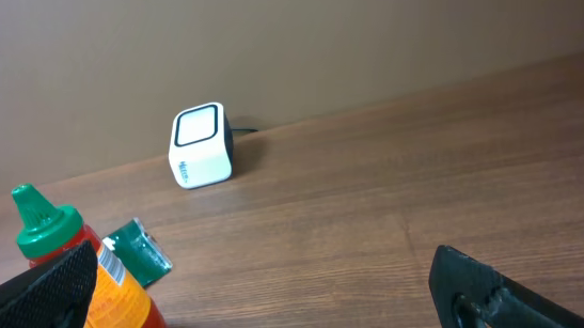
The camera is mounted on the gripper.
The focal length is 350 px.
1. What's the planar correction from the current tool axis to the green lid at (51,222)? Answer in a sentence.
The sideways and vertical offset from the gripper's axis to the green lid at (51,222) is 133 millimeters to the left and 68 millimeters down.
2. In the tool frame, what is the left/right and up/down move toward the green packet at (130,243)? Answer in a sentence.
Aligning the claw with the green packet at (130,243) in the tool frame takes 171 millimeters to the left and 237 millimeters down.
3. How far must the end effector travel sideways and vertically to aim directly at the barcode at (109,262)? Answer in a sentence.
Pointing the fingers straight at the barcode at (109,262) calls for a shift of 109 millimeters to the left and 110 millimeters down.
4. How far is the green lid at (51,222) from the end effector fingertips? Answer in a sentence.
The gap from the gripper tips to the green lid at (51,222) is around 179 millimeters.
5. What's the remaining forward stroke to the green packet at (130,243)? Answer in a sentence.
Along the gripper's pointing direction, the green packet at (130,243) lies ahead of the fingertips by 270 millimeters.
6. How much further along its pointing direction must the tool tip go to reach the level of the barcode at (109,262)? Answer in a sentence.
The barcode at (109,262) lies ahead of the gripper tips, along the gripper axis, by 110 millimeters.
